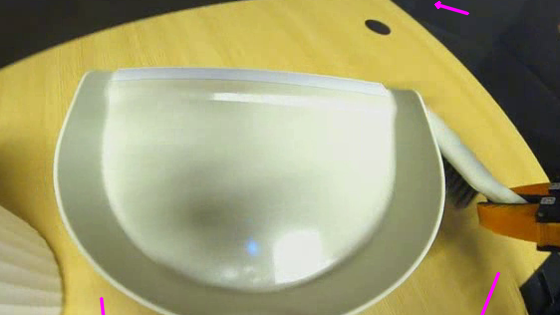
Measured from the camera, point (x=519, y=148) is 401 millimetres away.
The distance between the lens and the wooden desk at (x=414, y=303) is 272 millimetres.
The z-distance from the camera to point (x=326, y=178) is 174 millimetres.
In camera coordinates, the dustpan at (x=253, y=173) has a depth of 170 millimetres.
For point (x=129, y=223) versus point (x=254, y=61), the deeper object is point (x=254, y=61).
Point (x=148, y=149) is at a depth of 162 millimetres.
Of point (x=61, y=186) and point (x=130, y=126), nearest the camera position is point (x=61, y=186).
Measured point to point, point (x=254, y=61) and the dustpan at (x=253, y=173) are 283 millimetres apart.
